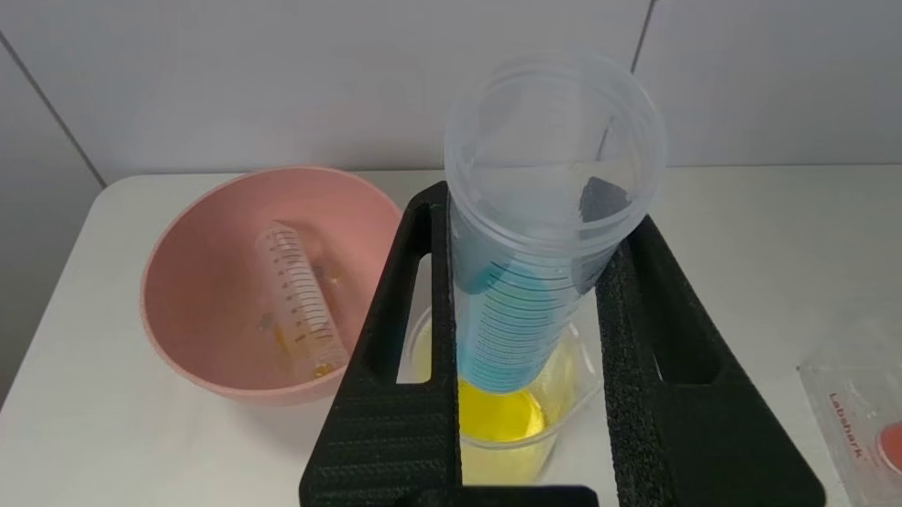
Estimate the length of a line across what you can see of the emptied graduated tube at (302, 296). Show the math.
True span ≈ 2.9 cm
Edges: (273, 308), (320, 289)
Span in pixels = √((320 − 273)² + (308 − 289)²) = 51 px
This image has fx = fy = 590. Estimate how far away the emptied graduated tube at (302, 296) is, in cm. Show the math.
Depth = focal length × true span / span in pixels = 590 × 2.9 / 51 = 33.5 cm
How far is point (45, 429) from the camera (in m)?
0.350
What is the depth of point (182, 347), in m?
0.329
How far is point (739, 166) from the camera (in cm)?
48.0
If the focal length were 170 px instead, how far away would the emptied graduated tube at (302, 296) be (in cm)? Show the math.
Depth = focal length × true span / span in pixels = 170 × 2.9 / 51 = 9.7 cm
